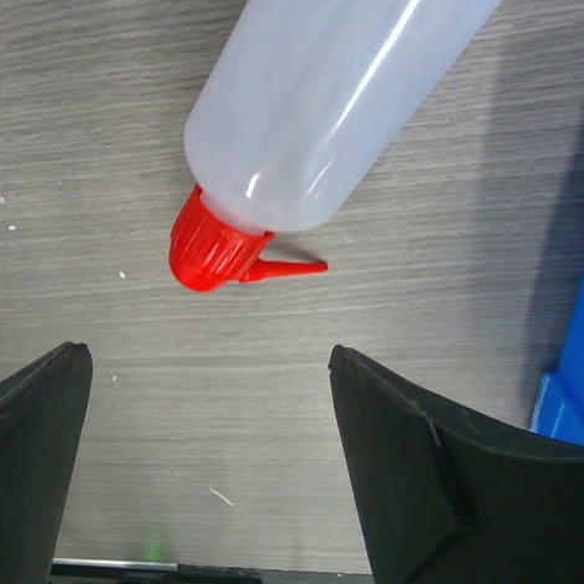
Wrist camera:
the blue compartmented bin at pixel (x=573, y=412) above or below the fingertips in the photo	below
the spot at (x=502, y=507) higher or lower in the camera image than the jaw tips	lower
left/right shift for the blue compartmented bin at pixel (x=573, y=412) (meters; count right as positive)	+0.161
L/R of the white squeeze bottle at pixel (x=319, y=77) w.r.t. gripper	right
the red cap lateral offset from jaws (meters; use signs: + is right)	+0.001
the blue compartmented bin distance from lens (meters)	0.213
